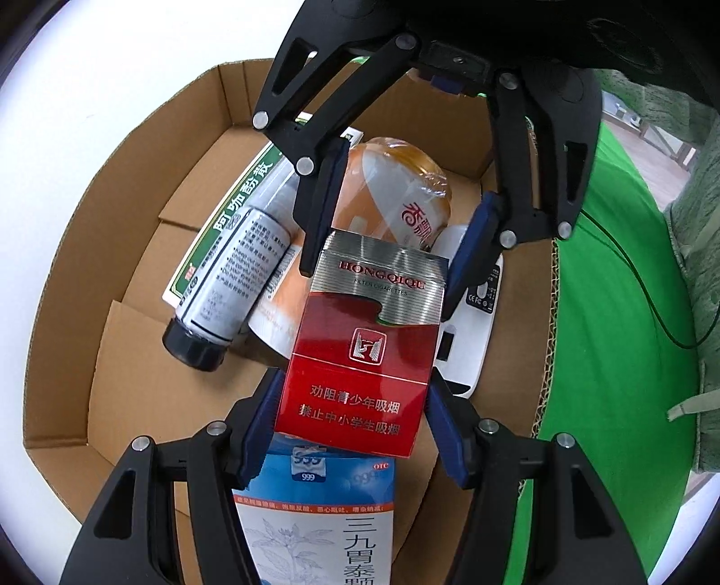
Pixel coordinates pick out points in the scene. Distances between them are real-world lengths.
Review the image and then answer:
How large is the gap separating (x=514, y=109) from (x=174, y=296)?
0.683ft

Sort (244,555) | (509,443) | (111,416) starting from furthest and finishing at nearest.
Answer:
(111,416) → (509,443) → (244,555)

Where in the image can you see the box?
(135, 270)

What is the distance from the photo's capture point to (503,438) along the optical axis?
0.07 metres

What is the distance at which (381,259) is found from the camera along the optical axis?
126 mm

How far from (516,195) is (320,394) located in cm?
9.4

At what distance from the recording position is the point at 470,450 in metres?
0.07

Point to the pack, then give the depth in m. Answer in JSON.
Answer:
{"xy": [360, 347], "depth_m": 0.108}

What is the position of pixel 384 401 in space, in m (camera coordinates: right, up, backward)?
(0.007, -0.033, -0.107)

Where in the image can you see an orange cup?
[396, 194]

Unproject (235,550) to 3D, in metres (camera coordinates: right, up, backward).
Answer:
(-0.022, -0.042, -0.042)

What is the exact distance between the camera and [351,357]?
107mm

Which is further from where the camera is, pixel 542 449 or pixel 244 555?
pixel 542 449

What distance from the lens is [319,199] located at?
113 mm

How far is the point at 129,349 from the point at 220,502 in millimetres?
207

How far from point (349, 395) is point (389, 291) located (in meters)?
0.04

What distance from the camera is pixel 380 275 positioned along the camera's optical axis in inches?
4.86

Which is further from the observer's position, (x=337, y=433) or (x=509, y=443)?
(x=337, y=433)

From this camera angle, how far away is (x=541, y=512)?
0.06m

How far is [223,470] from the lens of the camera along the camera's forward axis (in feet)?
0.21
